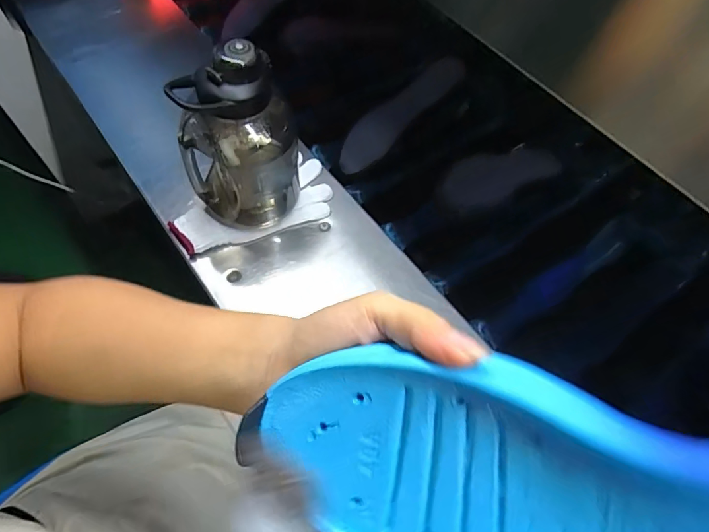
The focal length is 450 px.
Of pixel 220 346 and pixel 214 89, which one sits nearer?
pixel 220 346

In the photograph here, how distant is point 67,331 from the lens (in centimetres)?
26.1

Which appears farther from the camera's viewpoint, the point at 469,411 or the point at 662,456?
the point at 469,411

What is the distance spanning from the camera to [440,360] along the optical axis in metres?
0.18

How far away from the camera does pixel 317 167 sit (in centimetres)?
66.6

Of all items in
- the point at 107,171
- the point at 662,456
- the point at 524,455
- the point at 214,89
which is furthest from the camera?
the point at 107,171

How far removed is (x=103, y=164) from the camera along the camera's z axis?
3.803 ft

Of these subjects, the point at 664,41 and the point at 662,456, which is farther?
the point at 664,41

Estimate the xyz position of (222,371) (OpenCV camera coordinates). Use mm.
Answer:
(-65, 53, 225)

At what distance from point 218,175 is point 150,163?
4.58 inches

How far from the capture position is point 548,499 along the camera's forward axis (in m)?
0.18

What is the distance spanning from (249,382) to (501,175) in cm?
50.8

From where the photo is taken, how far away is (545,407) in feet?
0.54

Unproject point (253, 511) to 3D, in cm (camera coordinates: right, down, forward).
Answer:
(-3.5, 8.7, 16.0)

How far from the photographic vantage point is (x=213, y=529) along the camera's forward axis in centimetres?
37.6

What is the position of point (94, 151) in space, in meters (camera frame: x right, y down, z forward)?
(-0.643, -0.283, 1.121)

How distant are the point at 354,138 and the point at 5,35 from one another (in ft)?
2.33

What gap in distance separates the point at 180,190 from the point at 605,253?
2.053 ft

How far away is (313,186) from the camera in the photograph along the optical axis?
649 mm

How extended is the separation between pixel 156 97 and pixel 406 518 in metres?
0.76

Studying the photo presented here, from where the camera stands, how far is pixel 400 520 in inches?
7.72

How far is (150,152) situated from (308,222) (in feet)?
0.91

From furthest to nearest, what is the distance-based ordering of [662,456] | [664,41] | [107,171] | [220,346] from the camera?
[107,171] > [664,41] > [220,346] > [662,456]
